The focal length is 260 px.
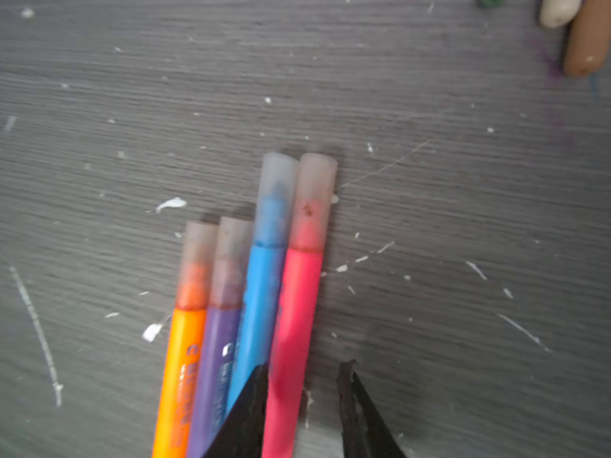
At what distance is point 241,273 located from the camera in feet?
0.356

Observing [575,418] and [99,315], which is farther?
[99,315]

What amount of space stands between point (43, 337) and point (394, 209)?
0.197 metres

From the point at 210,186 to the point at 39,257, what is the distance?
110 mm

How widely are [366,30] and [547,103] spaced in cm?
7.4

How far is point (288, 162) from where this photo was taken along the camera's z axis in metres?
0.103

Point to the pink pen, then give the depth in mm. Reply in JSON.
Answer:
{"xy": [295, 317], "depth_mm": 101}

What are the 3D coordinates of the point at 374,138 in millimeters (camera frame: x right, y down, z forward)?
(29, -35, 107)

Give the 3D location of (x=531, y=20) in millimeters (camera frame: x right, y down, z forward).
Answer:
(84, -72, 96)

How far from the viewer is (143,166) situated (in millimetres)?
130

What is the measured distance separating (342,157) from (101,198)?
0.126 metres

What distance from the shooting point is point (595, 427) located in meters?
0.092

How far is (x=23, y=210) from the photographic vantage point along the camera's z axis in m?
0.145

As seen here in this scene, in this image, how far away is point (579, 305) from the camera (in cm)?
9.3

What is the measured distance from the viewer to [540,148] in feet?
0.312

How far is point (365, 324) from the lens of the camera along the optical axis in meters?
0.108

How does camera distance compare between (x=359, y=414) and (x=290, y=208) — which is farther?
(x=290, y=208)

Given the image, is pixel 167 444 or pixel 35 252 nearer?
pixel 167 444
